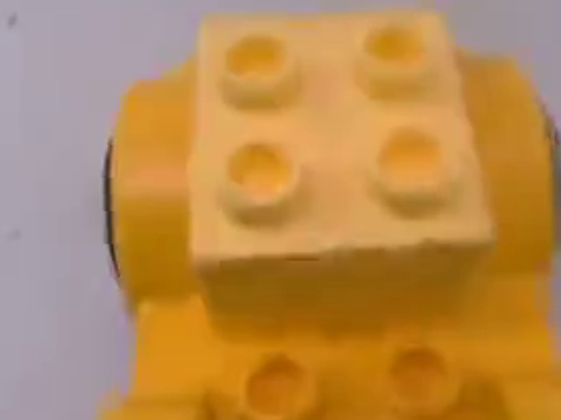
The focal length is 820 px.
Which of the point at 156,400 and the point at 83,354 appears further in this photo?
the point at 83,354

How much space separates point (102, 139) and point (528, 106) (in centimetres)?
8.2

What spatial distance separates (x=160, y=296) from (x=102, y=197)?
0.159 ft

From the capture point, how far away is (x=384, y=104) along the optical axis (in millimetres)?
99

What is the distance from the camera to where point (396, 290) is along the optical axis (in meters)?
0.094

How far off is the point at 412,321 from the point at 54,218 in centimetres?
7.4

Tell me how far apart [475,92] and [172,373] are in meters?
0.052

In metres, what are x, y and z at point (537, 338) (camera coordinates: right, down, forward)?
(0.030, 0.015, 0.095)

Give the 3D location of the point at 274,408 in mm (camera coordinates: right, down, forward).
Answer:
(-1, 21, 88)

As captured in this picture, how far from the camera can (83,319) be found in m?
0.132

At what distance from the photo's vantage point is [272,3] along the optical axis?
0.170m

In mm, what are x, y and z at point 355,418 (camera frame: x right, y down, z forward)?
(8, 22, 87)

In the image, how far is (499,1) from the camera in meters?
0.164

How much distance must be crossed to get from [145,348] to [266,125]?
0.100 feet

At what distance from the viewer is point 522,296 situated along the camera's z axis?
0.099 meters

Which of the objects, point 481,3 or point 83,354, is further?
point 481,3

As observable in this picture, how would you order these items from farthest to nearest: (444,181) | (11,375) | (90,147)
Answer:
1. (90,147)
2. (11,375)
3. (444,181)

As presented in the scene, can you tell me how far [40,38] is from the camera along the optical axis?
0.557 ft

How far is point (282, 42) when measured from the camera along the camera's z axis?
10.3 cm

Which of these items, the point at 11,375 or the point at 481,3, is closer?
the point at 11,375

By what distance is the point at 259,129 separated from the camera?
0.098m

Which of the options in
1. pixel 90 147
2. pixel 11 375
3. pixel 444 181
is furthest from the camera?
pixel 90 147
